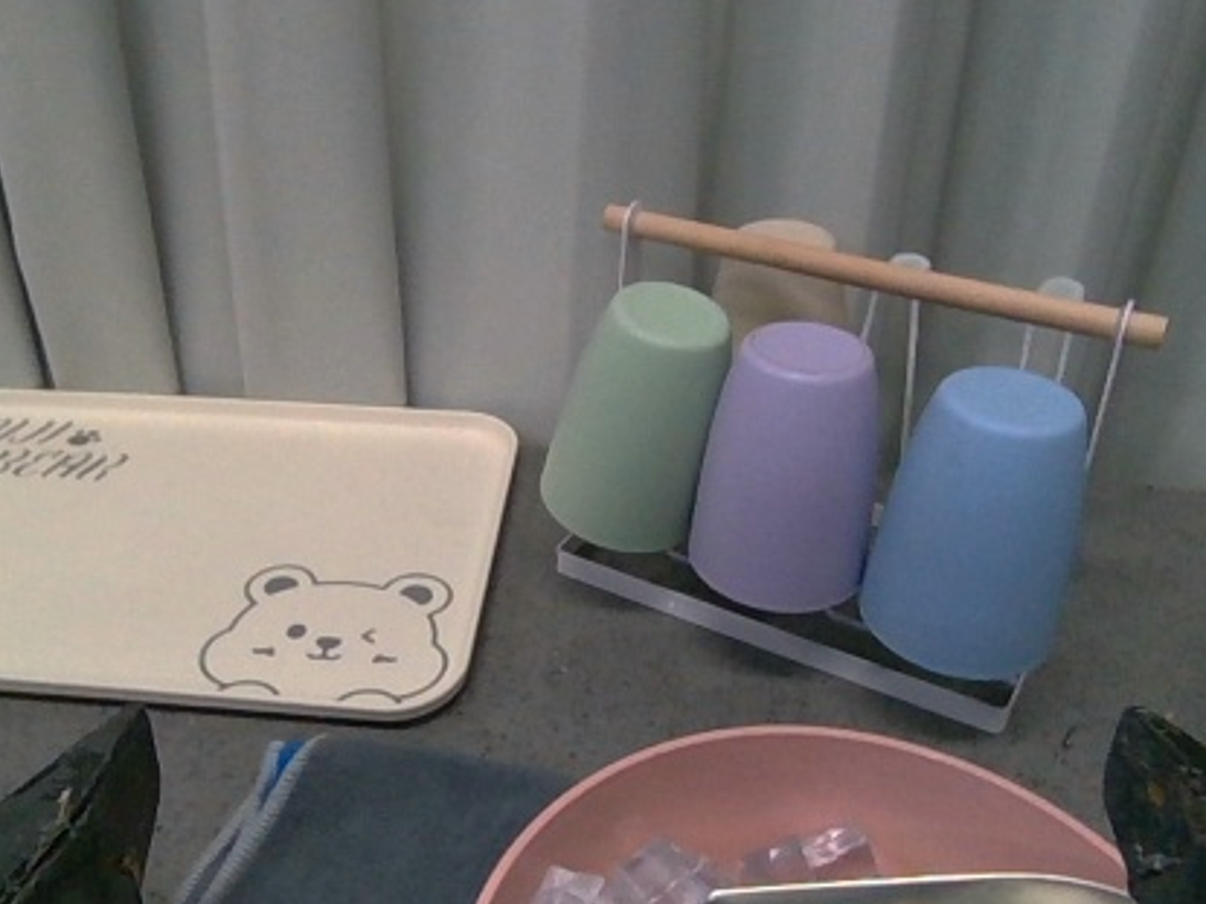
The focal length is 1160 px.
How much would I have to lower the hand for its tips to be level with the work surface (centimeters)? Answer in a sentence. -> The tips are 27.8 centimeters up.
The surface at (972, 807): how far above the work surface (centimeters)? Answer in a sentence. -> It's 9.0 centimeters up.
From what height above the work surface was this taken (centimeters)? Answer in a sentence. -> It's 34.7 centimeters up.
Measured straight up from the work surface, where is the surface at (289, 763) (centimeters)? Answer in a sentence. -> Its height is 2.4 centimeters.
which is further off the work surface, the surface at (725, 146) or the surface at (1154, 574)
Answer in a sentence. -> The surface at (725, 146) is higher.
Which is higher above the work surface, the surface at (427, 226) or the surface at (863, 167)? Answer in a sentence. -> The surface at (863, 167) is higher.
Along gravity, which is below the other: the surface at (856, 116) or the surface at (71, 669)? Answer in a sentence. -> The surface at (71, 669) is lower.
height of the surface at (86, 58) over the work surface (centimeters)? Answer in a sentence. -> It's 23.3 centimeters up.
